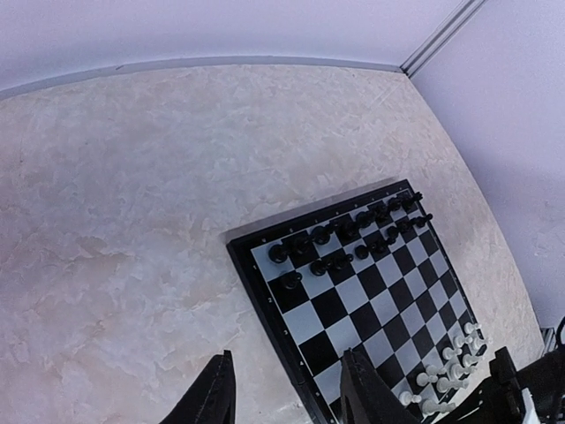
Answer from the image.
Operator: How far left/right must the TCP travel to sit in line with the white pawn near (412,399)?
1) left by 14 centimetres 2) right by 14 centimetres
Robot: 2
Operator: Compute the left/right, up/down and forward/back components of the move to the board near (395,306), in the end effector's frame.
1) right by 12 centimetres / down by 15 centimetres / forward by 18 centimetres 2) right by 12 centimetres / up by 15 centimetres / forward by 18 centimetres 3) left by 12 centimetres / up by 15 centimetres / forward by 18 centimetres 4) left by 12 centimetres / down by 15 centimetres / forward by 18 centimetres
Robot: 1
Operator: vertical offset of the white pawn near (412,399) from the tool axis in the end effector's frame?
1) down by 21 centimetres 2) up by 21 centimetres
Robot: 1
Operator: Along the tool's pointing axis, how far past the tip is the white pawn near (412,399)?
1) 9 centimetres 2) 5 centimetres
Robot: 1
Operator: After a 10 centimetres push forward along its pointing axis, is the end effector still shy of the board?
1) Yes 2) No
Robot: 1
